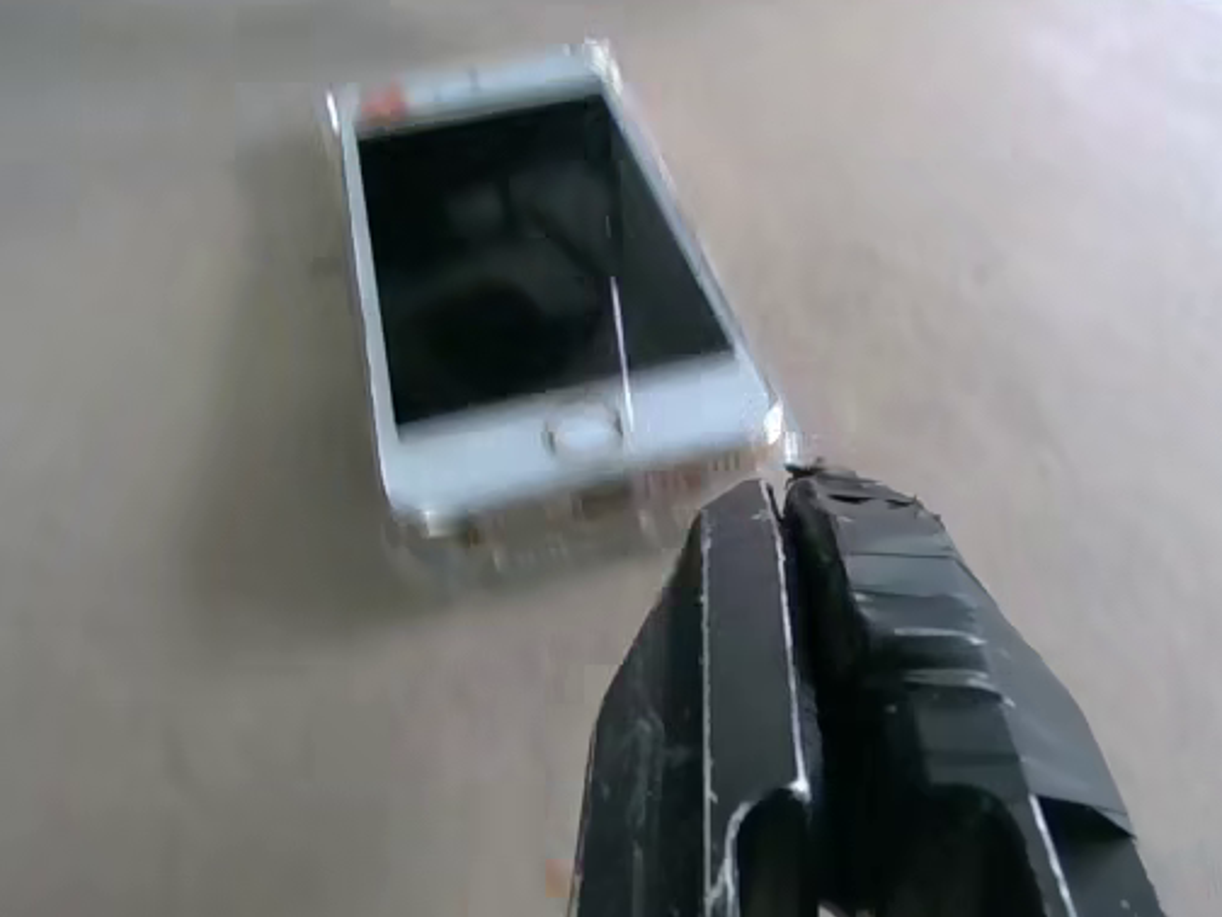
[INFO] the white smartphone depth (from camera): 14.4cm
[INFO] the white smartphone width: 5.7cm
